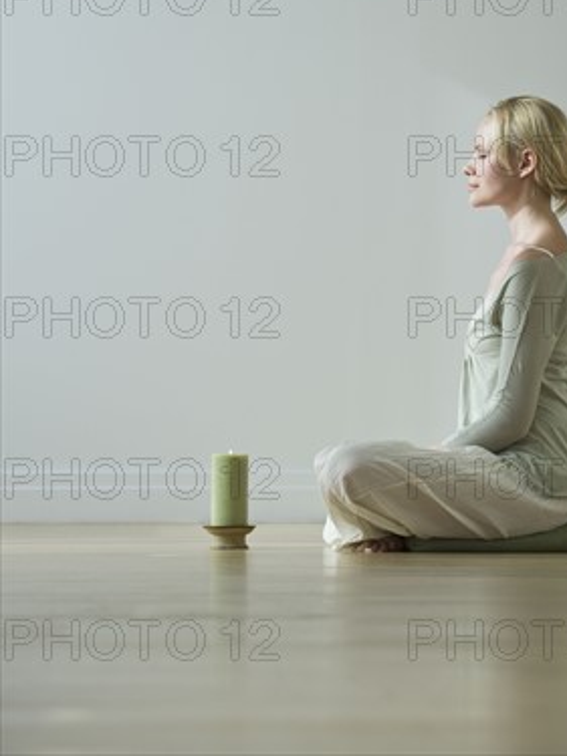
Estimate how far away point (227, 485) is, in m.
3.57
